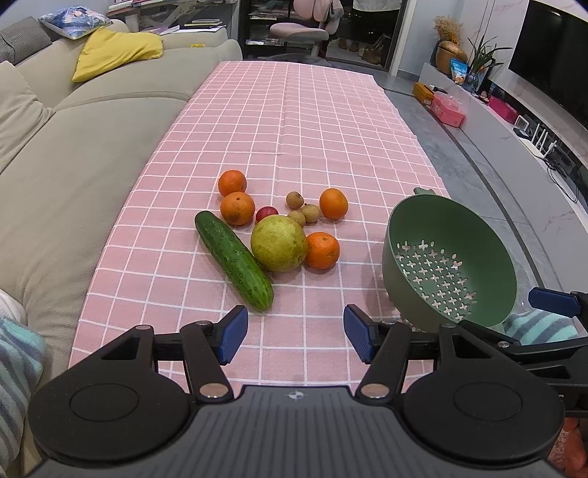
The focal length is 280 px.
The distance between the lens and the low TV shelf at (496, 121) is one hundred thirty-seven centimetres.
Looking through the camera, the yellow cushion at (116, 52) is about eighty centimetres away.
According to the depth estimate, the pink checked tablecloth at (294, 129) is fifty-six centimetres from the camera.
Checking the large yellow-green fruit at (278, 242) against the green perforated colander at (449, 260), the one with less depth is the large yellow-green fruit.
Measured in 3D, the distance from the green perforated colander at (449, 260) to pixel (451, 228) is five centimetres.
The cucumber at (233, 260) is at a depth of thirty centimetres.
